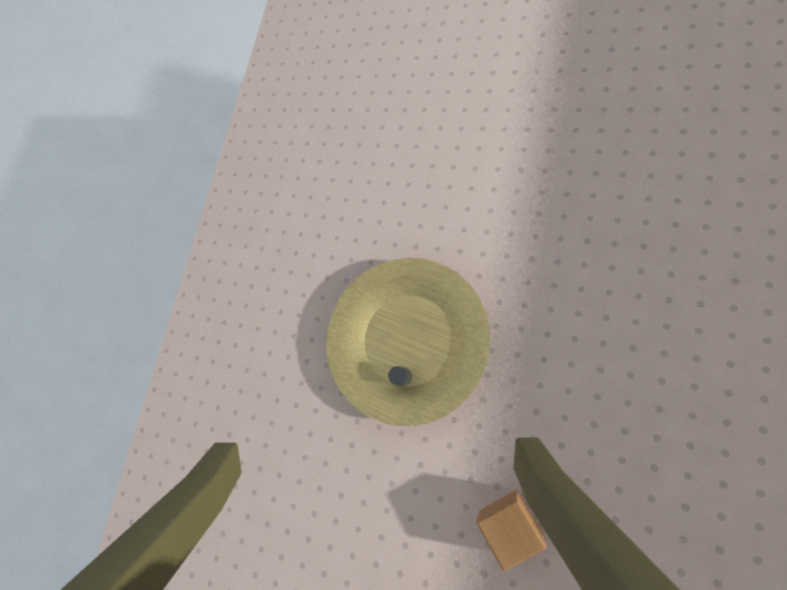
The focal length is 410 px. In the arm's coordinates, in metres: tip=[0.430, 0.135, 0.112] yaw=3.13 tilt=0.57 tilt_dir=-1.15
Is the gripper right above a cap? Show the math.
Cap: at (400, 376)
Where the gripper would land: (452, 422)
Error right in the image ≈ -0.037 m
Error up in the image ≈ 0.037 m
Image right, in the arm's axes = (cos(yaw), sin(yaw)) = (cos(3.13), sin(3.13)) = (-1.000, 0.012)
Image up, in the arm's axes = (-sin(yaw), cos(yaw)) = (-0.012, -1.000)
Move = error right × image right + error up × image up = -0.037 × (-1.000, 0.012) + 0.037 × (-0.012, -1.000) = (0.037, -0.037) m
Target = tip + move = (0.430, 0.135) + (0.037, -0.037) = (0.467, 0.098) m
Distance to move = √(0.037² + (-0.037)²) = 0.052 m
Lined up (within 0.02 m)? 0.052 ≥ 0.02, so no
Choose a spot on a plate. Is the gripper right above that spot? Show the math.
Plate: at (411, 334)
Where the gripper would land: (452, 422)
Error right in the image ≈ -0.032 m
Error up in the image ≈ 0.074 m
Image right, in the arm's axes = (cos(yaw), sin(yaw)) = (cos(3.13), sin(3.13)) = (-1.000, 0.012)
Image up, in the arm's axes = (-sin(yaw), cos(yaw)) = (-0.012, -1.000)
Move = error right × image right + error up × image up = -0.032 × (-1.000, 0.012) + 0.074 × (-0.012, -1.000) = (0.031, -0.074) m
Target = tip + move = (0.430, 0.135) + (0.031, -0.074) = (0.461, 0.061) m
Distance to move = √(0.031² + (-0.074)²) = 0.080 m
Lined up (within 0.02 m)? 0.080 ≥ 0.02, so no
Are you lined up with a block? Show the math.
Block: at (510, 530)
Where the gripper would land: (452, 422)
Error right in the image ≈ 0.042 m
Error up in the image ≈ -0.069 m
Image right, in the arm's axes = (cos(yaw), sin(yaw)) = (cos(3.13), sin(3.13)) = (-1.000, 0.012)
Image up, in the arm's axes = (-sin(yaw), cos(yaw)) = (-0.012, -1.000)
Move = error right × image right + error up × image up = 0.042 × (-1.000, 0.012) + (-0.069) × (-0.012, -1.000) = (-0.041, 0.070) m
Target = tip + move = (0.430, 0.135) + (-0.041, 0.070) = (0.389, 0.205) m
Distance to move = √((-0.041)² + 0.070²) = 0.081 m
Lined up (within 0.02 m)? 0.081 ≥ 0.02, so no
